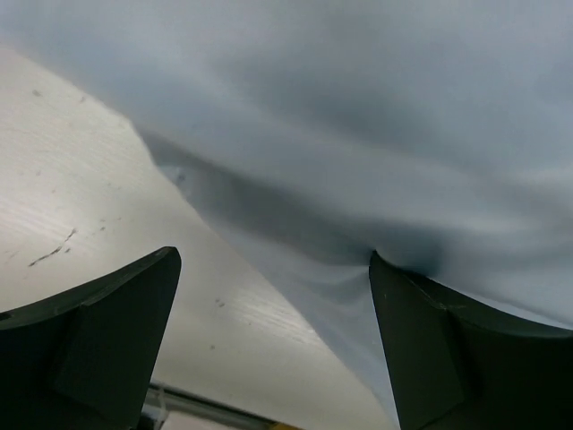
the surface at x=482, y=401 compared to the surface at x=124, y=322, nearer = the surface at x=482, y=401
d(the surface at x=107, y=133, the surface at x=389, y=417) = 35.1 cm
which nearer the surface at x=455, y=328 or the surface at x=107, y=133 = the surface at x=455, y=328
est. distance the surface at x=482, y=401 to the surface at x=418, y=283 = 4.1 cm
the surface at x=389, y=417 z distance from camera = 34.3 cm
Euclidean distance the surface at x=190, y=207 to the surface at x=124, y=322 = 15.7 cm
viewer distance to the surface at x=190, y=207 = 25.2 cm
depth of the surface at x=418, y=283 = 10.5 cm
